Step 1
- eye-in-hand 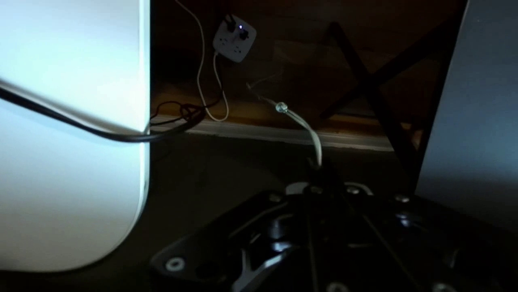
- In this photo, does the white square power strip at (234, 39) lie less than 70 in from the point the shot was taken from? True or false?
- True.
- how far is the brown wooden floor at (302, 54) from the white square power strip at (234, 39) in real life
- 8.1 in.
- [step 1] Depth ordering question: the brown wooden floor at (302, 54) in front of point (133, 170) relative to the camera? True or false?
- False.
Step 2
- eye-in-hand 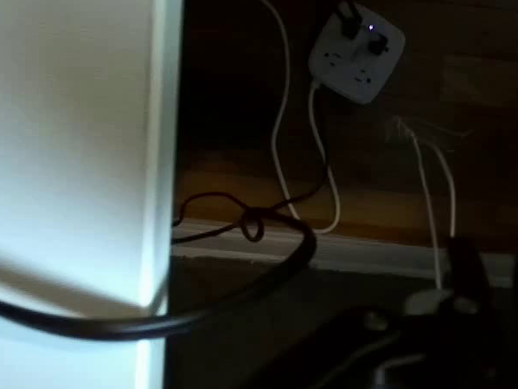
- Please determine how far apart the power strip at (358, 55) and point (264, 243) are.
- 10.5 in.
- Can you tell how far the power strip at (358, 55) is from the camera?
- 31.7 in.
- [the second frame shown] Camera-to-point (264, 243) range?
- 32.5 in.
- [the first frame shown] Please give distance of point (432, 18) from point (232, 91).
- 24.6 in.
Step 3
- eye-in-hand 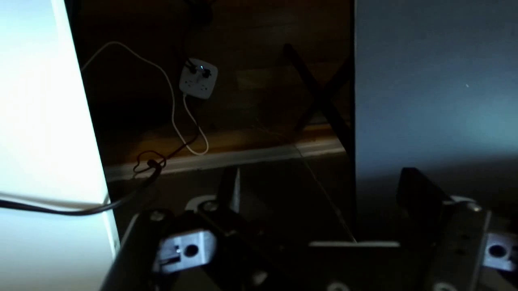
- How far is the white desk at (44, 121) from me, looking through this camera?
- 8.8 in.
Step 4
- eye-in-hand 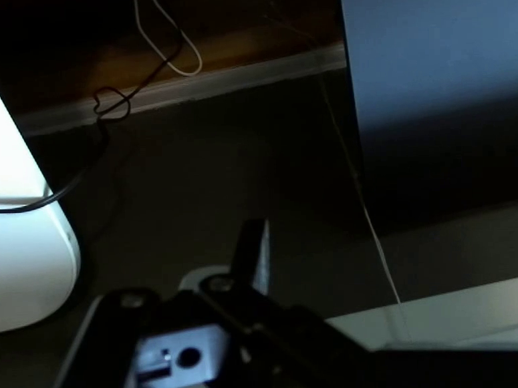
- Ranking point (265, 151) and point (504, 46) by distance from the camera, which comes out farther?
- Point (265, 151).
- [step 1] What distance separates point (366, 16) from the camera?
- 33.6 in.
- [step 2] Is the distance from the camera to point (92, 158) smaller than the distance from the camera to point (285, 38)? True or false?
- True.
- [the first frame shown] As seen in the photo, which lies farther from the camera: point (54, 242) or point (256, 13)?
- Point (256, 13).
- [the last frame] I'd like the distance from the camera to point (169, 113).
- 36.3 in.
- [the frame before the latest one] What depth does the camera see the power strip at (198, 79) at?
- 35.3 in.
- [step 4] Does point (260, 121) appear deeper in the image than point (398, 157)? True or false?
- True.
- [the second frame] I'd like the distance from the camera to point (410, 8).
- 31.6 in.
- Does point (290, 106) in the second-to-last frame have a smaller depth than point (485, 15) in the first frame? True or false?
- False.
